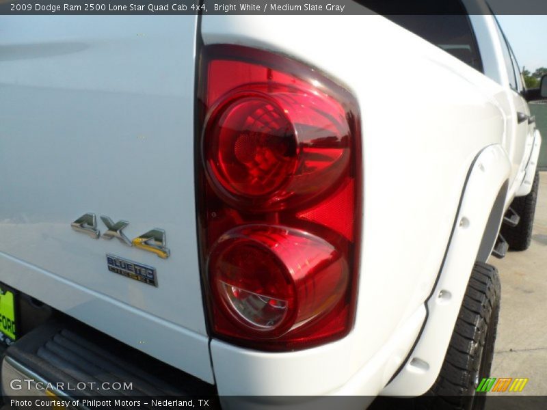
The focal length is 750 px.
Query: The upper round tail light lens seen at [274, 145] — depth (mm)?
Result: 1113 millimetres
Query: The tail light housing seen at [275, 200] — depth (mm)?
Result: 1137 millimetres
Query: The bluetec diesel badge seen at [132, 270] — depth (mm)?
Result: 1289 millimetres
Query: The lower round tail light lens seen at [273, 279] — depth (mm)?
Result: 1145 millimetres
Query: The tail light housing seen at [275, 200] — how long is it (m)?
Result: 0.453 metres
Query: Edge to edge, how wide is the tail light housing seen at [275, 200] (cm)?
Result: 24.7 centimetres
